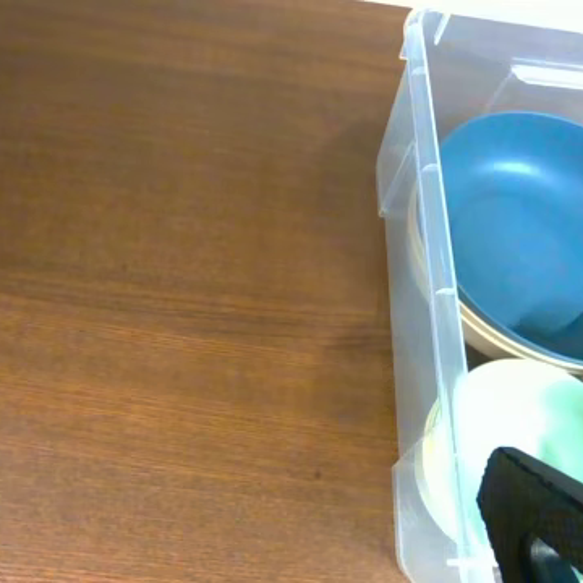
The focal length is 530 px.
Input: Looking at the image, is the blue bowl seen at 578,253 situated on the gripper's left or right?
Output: Right.
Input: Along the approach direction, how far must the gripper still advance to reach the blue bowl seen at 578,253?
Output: Estimated 31.6 cm.
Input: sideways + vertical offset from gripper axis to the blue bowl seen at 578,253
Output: The gripper should go 27.2 cm right and 8.2 cm down.
